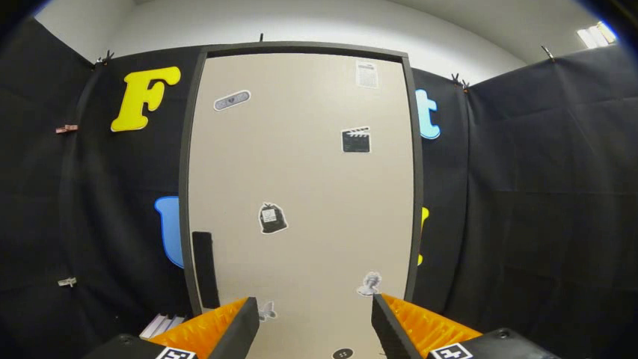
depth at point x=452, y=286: 956 millimeters
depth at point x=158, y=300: 673 millimeters
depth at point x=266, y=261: 379 millimeters
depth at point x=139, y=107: 742 millimeters
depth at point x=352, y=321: 380 millimeters
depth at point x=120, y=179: 698 millimeters
